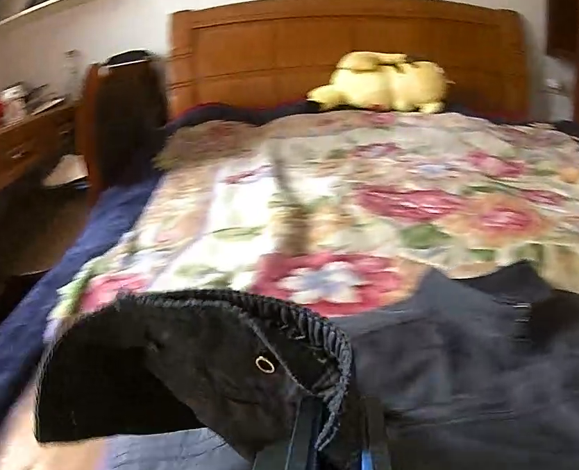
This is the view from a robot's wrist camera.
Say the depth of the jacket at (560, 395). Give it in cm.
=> 31.9 centimeters
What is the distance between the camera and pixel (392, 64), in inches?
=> 53.0 inches
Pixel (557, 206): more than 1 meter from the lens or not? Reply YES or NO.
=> NO
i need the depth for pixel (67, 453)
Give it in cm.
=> 31.8 centimeters
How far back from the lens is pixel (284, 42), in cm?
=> 150.9 centimeters
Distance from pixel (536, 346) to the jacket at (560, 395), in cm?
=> 6.6 centimeters
